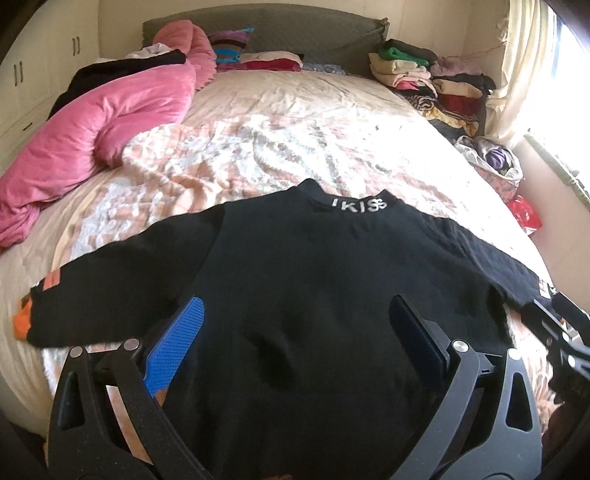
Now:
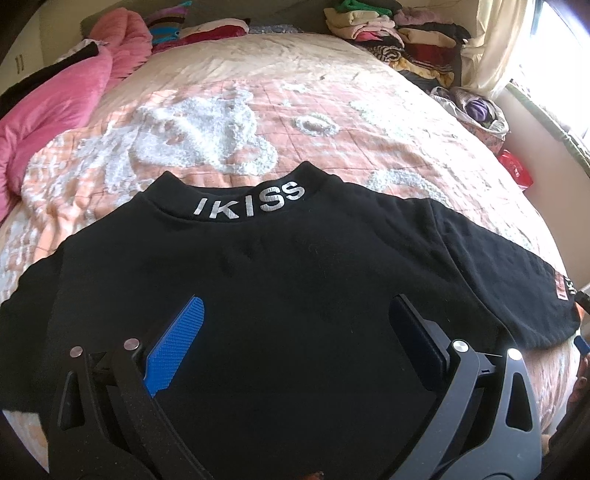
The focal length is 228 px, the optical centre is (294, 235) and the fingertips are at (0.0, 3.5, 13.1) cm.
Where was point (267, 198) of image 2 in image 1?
[371, 204]
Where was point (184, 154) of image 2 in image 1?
[305, 170]
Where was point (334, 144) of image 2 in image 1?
[395, 182]
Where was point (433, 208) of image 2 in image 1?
[451, 223]
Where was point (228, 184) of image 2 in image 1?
[341, 195]
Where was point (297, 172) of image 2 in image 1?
[382, 194]
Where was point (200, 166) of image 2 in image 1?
[319, 180]
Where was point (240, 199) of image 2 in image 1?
[357, 202]
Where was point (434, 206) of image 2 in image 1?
[453, 223]
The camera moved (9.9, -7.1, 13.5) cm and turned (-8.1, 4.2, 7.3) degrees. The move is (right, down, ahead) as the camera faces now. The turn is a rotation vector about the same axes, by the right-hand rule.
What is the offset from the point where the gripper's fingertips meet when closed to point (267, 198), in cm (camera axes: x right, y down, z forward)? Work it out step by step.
Match in image 1: (371, 204)
Lens distortion: too large to triangulate
Estimated depth ≈ 17.3 cm
Right of the camera = (x − centre x) × depth / focal length = (267 − 294) × 17.3 / 228 = -2.0 cm
Down from the camera = (y − centre y) × depth / focal length = (198 − 235) × 17.3 / 228 = -2.8 cm
From the fingertips = (right, down, depth) − fingertips = (-2.0, -2.8, 17.3) − (0.0, 3.5, 13.1) = (-2.0, -6.3, 4.2) cm
Between the fingers? no
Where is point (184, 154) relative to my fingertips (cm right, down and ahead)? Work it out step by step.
Match in image 1: (305, 170)
Lens distortion: too large to triangulate
Estimated depth ≈ 22.8 cm
Right of the camera ≈ -12.6 cm
Down from the camera ≈ -9.3 cm
From the fingertips = (right, down, depth) − fingertips = (-12.6, -9.3, 22.8) − (0.0, 3.5, 13.1) = (-12.6, -12.8, 9.7) cm
Between the fingers? no
